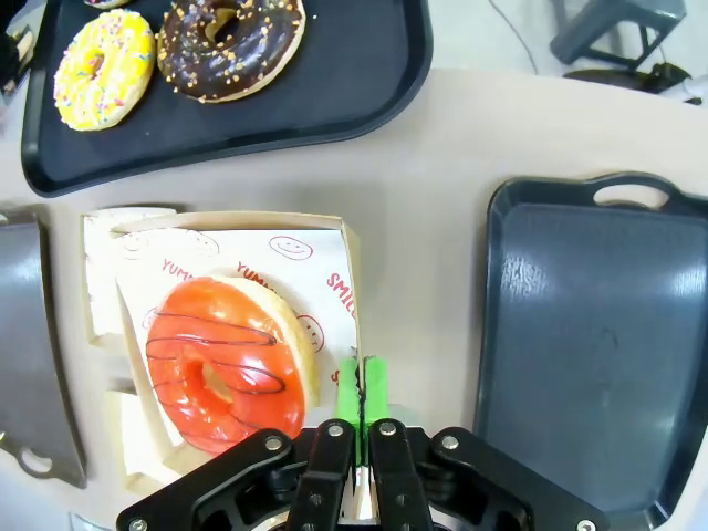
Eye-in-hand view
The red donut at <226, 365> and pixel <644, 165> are 387 mm apart.
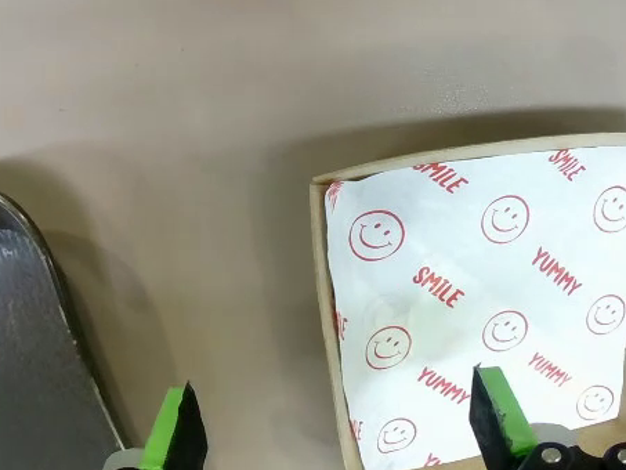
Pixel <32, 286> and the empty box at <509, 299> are 177 mm apart.
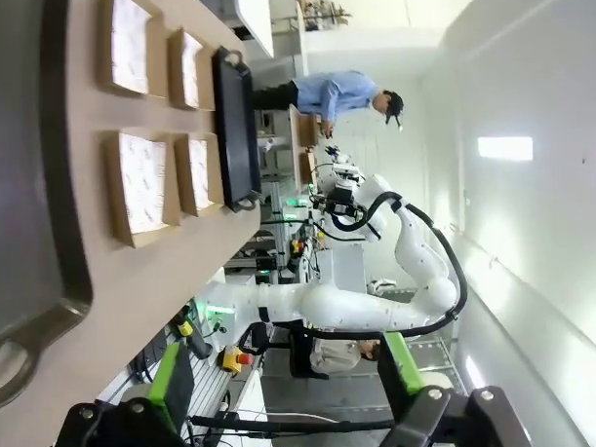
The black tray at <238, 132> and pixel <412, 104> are 4229 mm apart.
